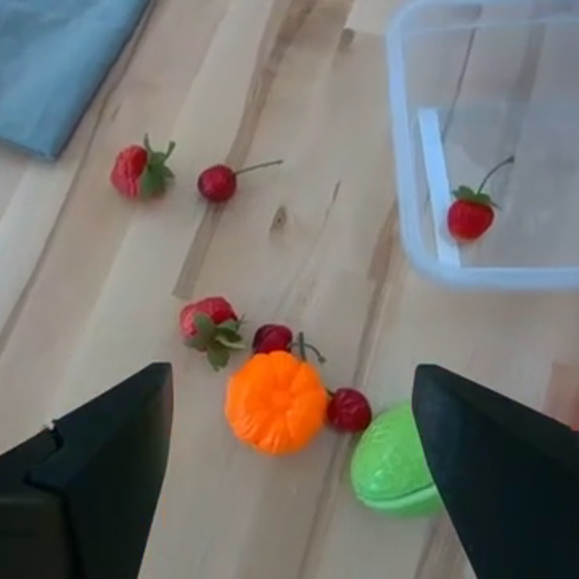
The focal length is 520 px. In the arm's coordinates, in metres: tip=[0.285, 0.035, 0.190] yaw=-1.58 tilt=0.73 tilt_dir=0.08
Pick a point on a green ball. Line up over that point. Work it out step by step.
Green ball: pixel (396, 468)
Spot straight below the gripper: (295, 452)
Error right in the image ~ 0.047 m
Error up in the image ~ -0.009 m
Image right, in the arm's axes = (cos(yaw), sin(yaw)) = (cos(-1.58), sin(-1.58)) = (-0.009, -1.000)
Image up, in the arm's axes = (-sin(yaw), cos(yaw)) = (1.000, -0.009)
Move = error right * image right + error up * image up = 0.047 * (-0.009, -1.000) + (-0.009) * (1.000, -0.009) = (-0.009, -0.047) m
New position = tip + move = (0.285, 0.035) + (-0.009, -0.047) = (0.276, -0.012) m
Length of the move = sqrt((-0.009)**2 + (-0.047)**2) = 0.048 m
Lined up before moving (within 0.02 m)? 0.048 >= 0.02, so no
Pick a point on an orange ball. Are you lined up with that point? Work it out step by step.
Orange ball: pixel (274, 399)
Spot straight below the gripper: (295, 452)
Error right in the image ~ -0.010 m
Error up in the image ~ 0.024 m
Image right, in the arm's axes = (cos(yaw), sin(yaw)) = (cos(-1.58), sin(-1.58)) = (-0.009, -1.000)
Image up, in the arm's axes = (-sin(yaw), cos(yaw)) = (1.000, -0.009)
Move = error right * image right + error up * image up = -0.010 * (-0.009, -1.000) + 0.024 * (1.000, -0.009) = (0.024, 0.010) m
New position = tip + move = (0.285, 0.035) + (0.024, 0.010) = (0.309, 0.045) m
Length of the move = sqrt(0.024**2 + 0.010**2) = 0.026 m
Lined up (within 0.02 m)? 0.026 >= 0.02, so no
